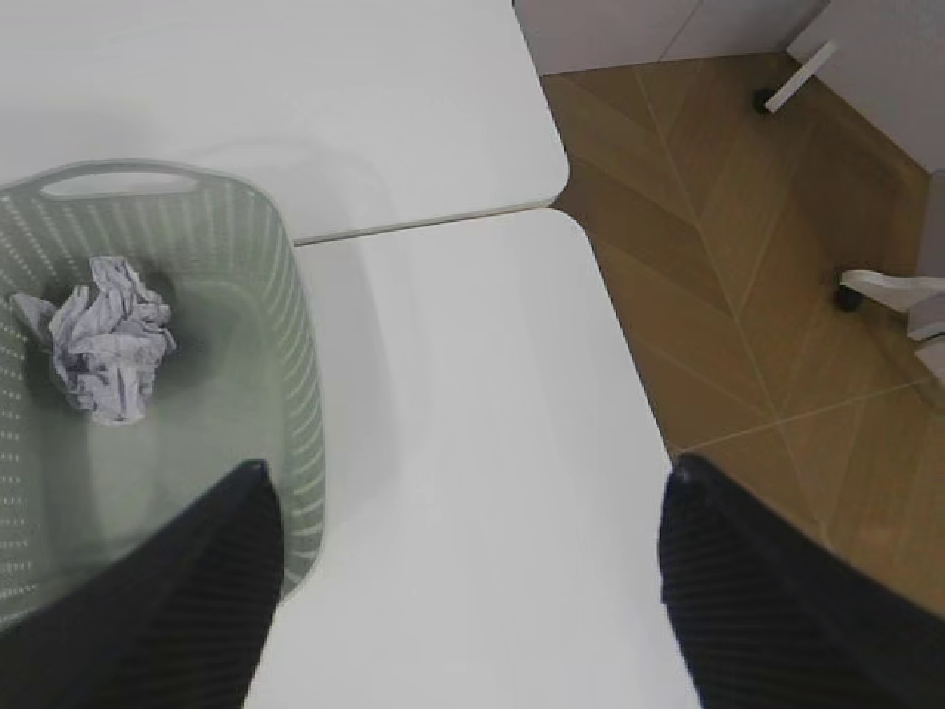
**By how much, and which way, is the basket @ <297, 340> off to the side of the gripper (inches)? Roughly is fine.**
3in to the left

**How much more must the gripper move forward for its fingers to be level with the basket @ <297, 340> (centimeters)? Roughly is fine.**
approximately 24cm

